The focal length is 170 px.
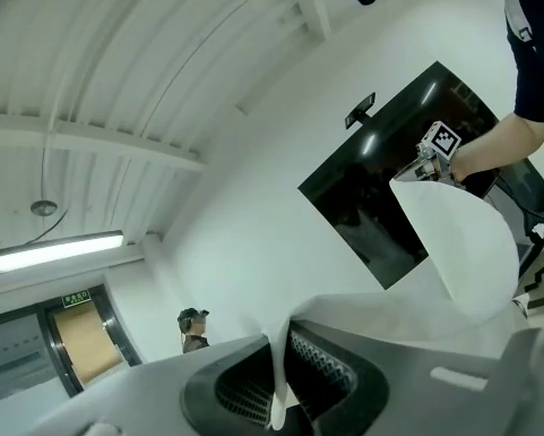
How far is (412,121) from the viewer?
67.9 centimetres

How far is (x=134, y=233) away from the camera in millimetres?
1976

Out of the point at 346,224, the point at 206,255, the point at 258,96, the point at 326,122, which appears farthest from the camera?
the point at 206,255

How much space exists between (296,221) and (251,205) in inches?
18.15

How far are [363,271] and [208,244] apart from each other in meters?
1.574

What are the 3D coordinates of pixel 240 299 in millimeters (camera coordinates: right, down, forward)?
(-342, 856, 1664)

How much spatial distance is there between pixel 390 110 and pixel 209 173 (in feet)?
5.543

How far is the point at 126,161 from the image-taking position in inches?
50.44

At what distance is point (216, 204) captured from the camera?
178.0 centimetres

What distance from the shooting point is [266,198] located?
1.529 metres

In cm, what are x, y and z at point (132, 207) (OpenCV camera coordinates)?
(-161.3, -15.8, 169.5)

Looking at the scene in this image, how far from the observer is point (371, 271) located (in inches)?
29.80

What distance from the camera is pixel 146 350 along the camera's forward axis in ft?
4.548

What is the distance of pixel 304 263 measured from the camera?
1.374 meters

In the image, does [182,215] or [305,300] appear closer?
[305,300]

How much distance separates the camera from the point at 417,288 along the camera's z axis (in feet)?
3.169

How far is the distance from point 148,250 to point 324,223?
7.548 ft

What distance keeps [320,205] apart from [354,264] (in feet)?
2.149

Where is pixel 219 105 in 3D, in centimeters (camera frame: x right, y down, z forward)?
(-51.0, -111.4, 153.1)

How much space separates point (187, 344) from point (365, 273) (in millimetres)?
1487

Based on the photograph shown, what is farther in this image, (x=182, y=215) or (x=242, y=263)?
(x=182, y=215)

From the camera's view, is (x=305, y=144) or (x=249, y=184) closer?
(x=305, y=144)

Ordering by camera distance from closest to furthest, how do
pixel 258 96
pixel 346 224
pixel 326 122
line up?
pixel 346 224 < pixel 326 122 < pixel 258 96
